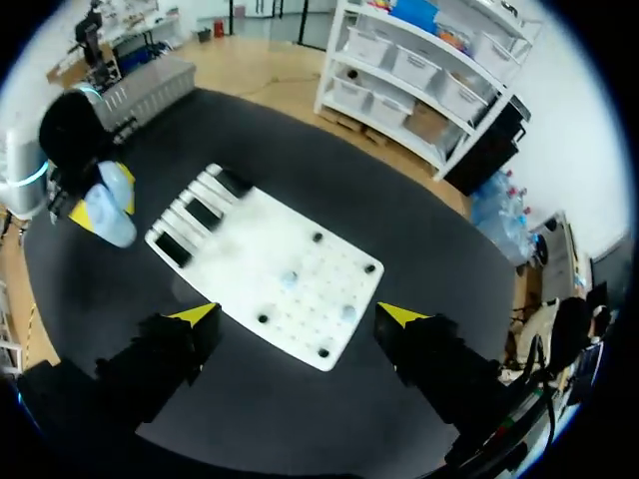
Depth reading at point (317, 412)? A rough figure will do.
7 inches
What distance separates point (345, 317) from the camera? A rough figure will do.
9 inches
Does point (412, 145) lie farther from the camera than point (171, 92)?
yes
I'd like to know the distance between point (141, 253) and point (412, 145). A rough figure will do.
65 inches
